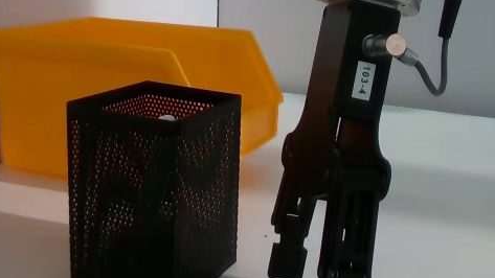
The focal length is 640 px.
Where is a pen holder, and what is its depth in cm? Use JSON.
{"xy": [154, 208], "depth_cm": 33.4}
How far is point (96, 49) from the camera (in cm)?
48.3
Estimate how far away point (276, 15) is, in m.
0.90
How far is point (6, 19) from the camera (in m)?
0.56
